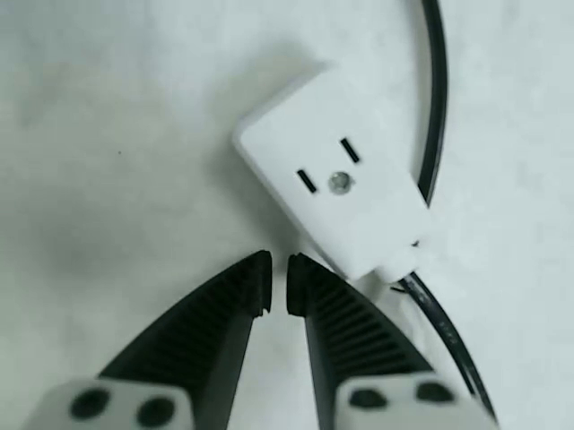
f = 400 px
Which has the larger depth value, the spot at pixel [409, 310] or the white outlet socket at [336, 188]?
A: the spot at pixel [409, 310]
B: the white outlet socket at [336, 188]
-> A
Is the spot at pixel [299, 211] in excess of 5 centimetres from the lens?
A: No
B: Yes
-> B
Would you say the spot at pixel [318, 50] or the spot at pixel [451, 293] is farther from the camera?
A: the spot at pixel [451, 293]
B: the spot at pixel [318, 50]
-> A
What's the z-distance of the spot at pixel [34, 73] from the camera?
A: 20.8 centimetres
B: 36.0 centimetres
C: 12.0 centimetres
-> C
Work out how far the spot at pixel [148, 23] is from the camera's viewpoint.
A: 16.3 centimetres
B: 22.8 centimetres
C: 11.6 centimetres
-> C
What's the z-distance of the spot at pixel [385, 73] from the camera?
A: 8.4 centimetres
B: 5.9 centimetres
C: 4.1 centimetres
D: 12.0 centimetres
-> D
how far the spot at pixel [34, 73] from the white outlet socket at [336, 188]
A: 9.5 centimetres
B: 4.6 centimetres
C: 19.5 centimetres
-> A
